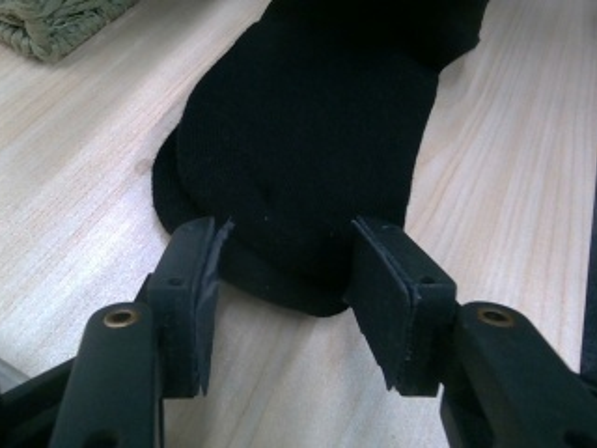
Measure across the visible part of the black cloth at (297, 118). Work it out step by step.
Physical size ≈ 7.7 cm
Edge pixels: (202, 79), (413, 166)
Size in the image = √((413 − 202)² + (166 − 79)²) = 228 px
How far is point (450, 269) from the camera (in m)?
0.136
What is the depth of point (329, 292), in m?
0.099
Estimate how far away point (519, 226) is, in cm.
15.0
